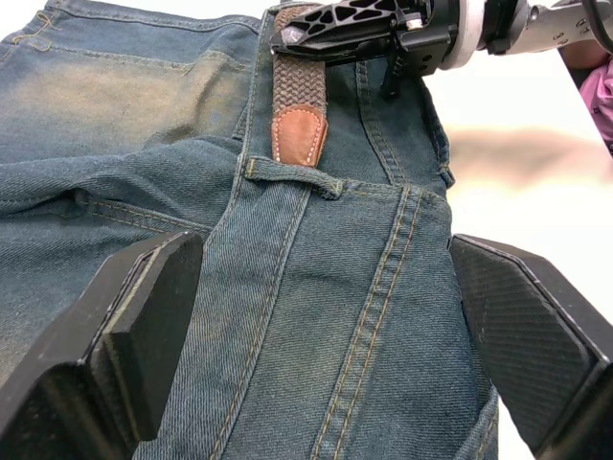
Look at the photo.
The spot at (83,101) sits 0.294 meters from the camera.
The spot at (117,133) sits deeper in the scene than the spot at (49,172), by 0.057 meters.
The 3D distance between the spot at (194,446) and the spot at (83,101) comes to 0.267 meters.
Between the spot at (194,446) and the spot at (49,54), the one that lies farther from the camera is the spot at (49,54).
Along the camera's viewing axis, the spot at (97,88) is 0.301 meters out.
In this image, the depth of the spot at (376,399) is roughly 0.187 meters.
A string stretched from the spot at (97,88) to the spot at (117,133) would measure 0.057 meters.
